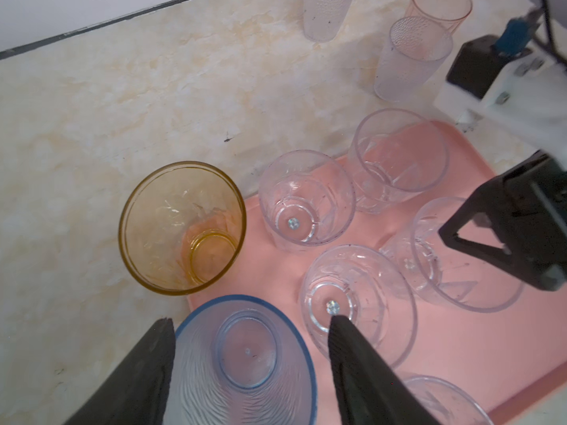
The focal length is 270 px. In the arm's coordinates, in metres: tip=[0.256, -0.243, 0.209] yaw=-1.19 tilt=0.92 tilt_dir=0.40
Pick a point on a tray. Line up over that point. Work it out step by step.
Tray: pixel (523, 347)
Spot straight below the gripper: (249, 331)
Gap right in the picture: about 0.262 m
Gap up in the picture: about -0.018 m
Picture right, in the arm's axes = (cos(yaw), sin(yaw)) = (cos(-1.19), sin(-1.19)) = (0.372, -0.928)
Picture up, in the arm's axes = (-sin(yaw), cos(yaw)) = (0.928, 0.372)
Move = gap right * picture right + gap up * picture up = 0.262 * (0.372, -0.928) + (-0.018) * (0.928, 0.372) = (0.081, -0.250) m
Target = tip + move = (0.256, -0.243) + (0.081, -0.250) = (0.337, -0.493) m
Distance to move = sqrt(0.081^2 + (-0.250)^2) = 0.263 m
Lined up before moving (within 0.02 m)? 0.263 >= 0.02, so no
